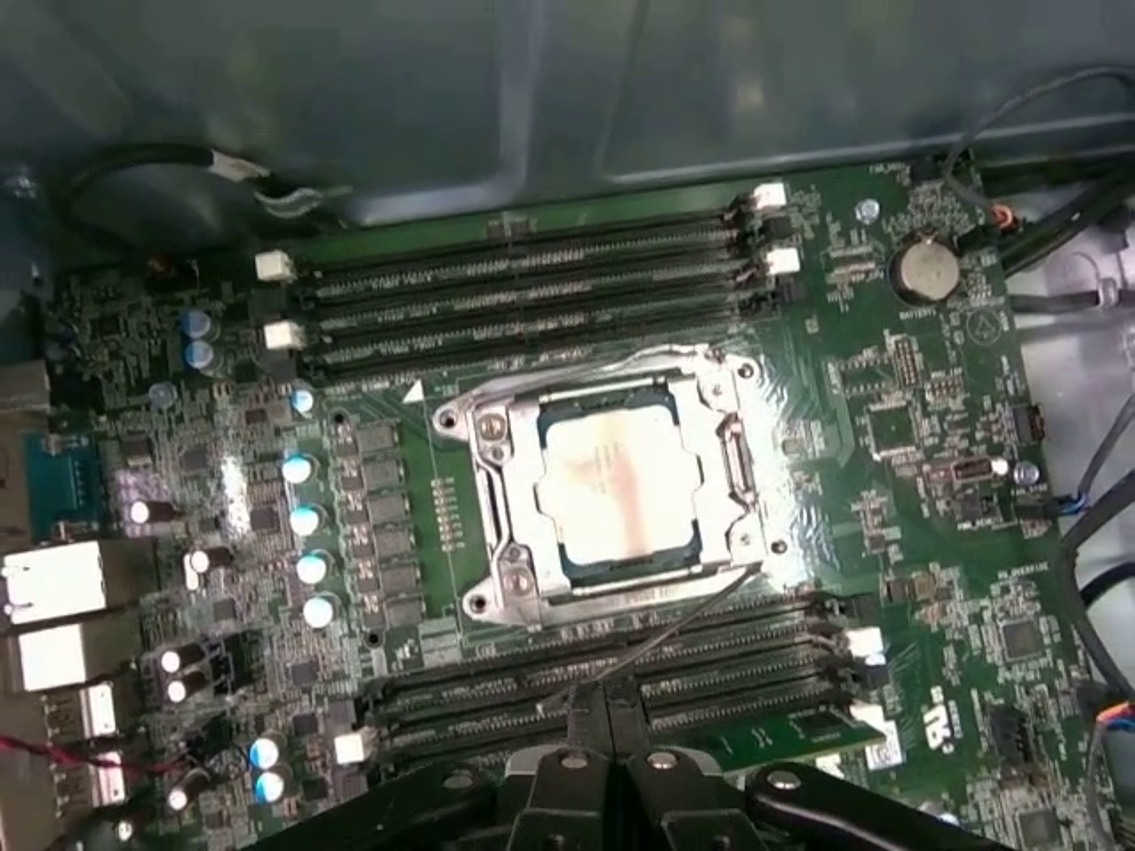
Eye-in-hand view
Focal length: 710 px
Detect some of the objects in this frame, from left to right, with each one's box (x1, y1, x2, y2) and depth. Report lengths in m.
1. green computer motherboard: [48, 163, 1087, 849]; 0.210 m
2. cylindrical capacitor: [128, 500, 179, 525]; 0.192 m
3. cylindrical capacitor: [160, 642, 206, 674]; 0.190 m
4. cylindrical capacitor: [167, 768, 211, 812]; 0.192 m
5. cylindrical capacitor: [167, 670, 211, 704]; 0.189 m
6. cylindrical capacitor: [179, 308, 216, 340]; 0.201 m
7. cylindrical capacitor: [183, 340, 220, 374]; 0.201 m
8. cylindrical capacitor: [186, 546, 234, 574]; 0.193 m
9. cylindrical capacitor: [248, 732, 286, 771]; 0.194 m
10. cylindrical capacitor: [254, 764, 293, 805]; 0.193 m
11. cylindrical capacitor: [282, 454, 316, 486]; 0.200 m
12. cylindrical capacitor: [289, 505, 325, 537]; 0.199 m
13. cylindrical capacitor: [296, 551, 330, 585]; 0.199 m
14. black RAM slot: [300, 246, 743, 321]; 0.208 m
15. cylindrical capacitor: [303, 592, 339, 629]; 0.198 m
16. black cable: [942, 66, 1135, 213]; 0.199 m
17. black cable: [1050, 470, 1135, 700]; 0.196 m
18. black cable: [1080, 562, 1135, 608]; 0.233 m

